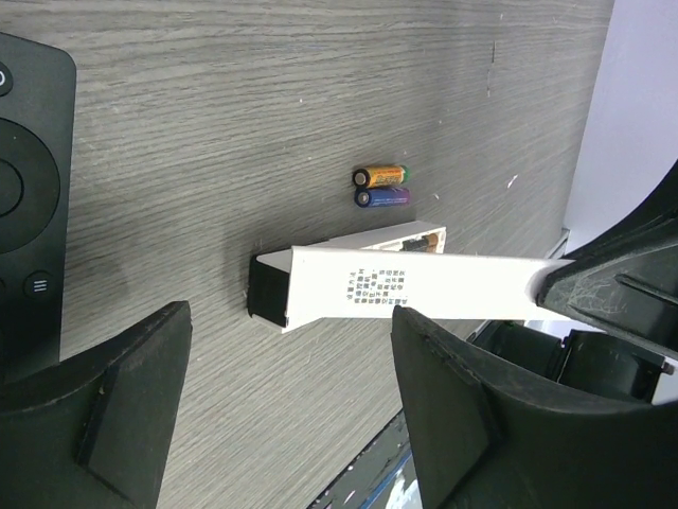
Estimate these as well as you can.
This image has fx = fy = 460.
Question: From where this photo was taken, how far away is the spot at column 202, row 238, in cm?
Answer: 16.9 cm

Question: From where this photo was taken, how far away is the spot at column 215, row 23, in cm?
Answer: 15.1 cm

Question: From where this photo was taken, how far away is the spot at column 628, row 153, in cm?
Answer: 66.1 cm

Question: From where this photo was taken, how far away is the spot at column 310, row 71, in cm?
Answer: 19.4 cm

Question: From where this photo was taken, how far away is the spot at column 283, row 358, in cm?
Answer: 23.1 cm

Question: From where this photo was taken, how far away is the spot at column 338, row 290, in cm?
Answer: 18.5 cm

